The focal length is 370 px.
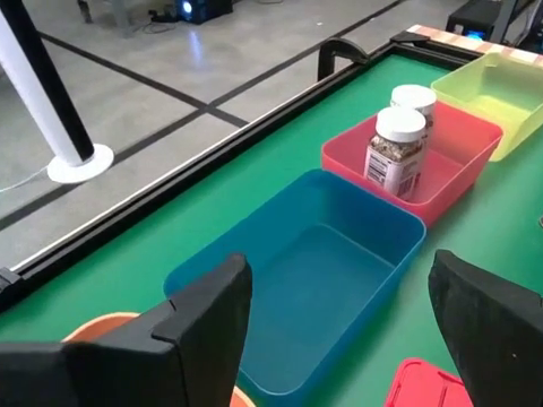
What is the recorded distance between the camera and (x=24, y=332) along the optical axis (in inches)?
13.34

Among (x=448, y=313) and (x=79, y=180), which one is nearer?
(x=448, y=313)

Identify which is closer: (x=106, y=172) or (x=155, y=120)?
(x=106, y=172)

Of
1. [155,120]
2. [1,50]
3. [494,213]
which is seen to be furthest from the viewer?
[155,120]

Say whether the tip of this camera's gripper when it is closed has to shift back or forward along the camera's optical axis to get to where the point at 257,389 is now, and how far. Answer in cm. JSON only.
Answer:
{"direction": "forward", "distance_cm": 12.4}

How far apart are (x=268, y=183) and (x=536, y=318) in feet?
1.38

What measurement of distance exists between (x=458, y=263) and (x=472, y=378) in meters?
0.03

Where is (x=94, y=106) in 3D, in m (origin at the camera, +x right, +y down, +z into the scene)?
(-1.173, -0.645, 2.560)

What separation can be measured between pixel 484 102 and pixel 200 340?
70.9cm

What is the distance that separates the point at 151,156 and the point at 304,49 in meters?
1.81

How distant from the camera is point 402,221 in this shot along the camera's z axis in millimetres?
329

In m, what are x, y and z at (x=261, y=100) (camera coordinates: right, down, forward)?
(-0.060, -0.706, 2.526)

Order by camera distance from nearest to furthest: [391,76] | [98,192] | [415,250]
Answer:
[415,250] → [391,76] → [98,192]

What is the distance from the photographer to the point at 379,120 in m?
0.35

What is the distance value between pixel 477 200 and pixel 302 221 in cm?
23.1

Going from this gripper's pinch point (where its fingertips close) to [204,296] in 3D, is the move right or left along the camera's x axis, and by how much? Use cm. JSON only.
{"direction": "left", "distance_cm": 3.4}

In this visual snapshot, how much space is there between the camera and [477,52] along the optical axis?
76.0 centimetres

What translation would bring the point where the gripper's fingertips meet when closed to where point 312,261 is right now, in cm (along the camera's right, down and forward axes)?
(2.3, 4.0, 27.1)

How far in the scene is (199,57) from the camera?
3137 millimetres

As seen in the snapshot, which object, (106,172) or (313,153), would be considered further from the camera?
(106,172)

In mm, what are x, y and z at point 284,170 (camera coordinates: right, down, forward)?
(19, -45, 495)

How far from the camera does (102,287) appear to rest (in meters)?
0.37

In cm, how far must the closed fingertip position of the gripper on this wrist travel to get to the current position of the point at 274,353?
22.8

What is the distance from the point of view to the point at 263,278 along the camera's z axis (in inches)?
14.39

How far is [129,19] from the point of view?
3.73m

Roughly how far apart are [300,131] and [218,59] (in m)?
2.78

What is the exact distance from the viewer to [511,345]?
0.07 m
